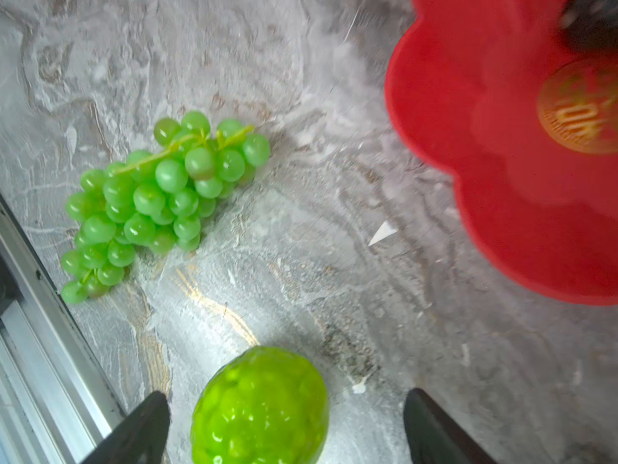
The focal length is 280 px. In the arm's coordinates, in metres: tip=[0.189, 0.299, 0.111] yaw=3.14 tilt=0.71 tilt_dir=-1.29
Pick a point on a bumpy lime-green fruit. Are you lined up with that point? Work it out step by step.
Bumpy lime-green fruit: pixel (260, 425)
Going straight down, the gripper lands at: (325, 359)
Offset right in the image ≈ -0.023 m
Offset up in the image ≈ -0.018 m
Image right, in the arm's axes = (cos(yaw), sin(yaw)) = (cos(3.14), sin(3.14)) = (-1.000, 0.002)
Image up, in the arm's axes = (-sin(yaw), cos(yaw)) = (-0.002, -1.000)
Move = offset right × image right + offset up × image up = -0.023 × (-1.000, 0.002) + (-0.018) × (-0.002, -1.000) = (0.023, 0.018) m
Target = tip + move = (0.189, 0.299) + (0.023, 0.018) = (0.212, 0.317) m
Length of the move = √(0.023² + 0.018²) = 0.029 m
Lined up (within 0.02 m)? 0.029 ≥ 0.02, so no
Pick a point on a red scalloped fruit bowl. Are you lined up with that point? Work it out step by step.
Red scalloped fruit bowl: pixel (581, 189)
Going straight down, the gripper lands at: (325, 359)
Offset right in the image ≈ 0.156 m
Offset up in the image ≈ 0.095 m
Image right, in the arm's axes = (cos(yaw), sin(yaw)) = (cos(3.14), sin(3.14)) = (-1.000, 0.002)
Image up, in the arm's axes = (-sin(yaw), cos(yaw)) = (-0.002, -1.000)
Move = offset right × image right + offset up × image up = 0.156 × (-1.000, 0.002) + 0.095 × (-0.002, -1.000) = (-0.156, -0.095) m
Target = tip + move = (0.189, 0.299) + (-0.156, -0.095) = (0.033, 0.204) m
Length of the move = √((-0.156)² + (-0.095)²) = 0.183 m
Lined up (within 0.02 m)? 0.183 ≥ 0.02, so no
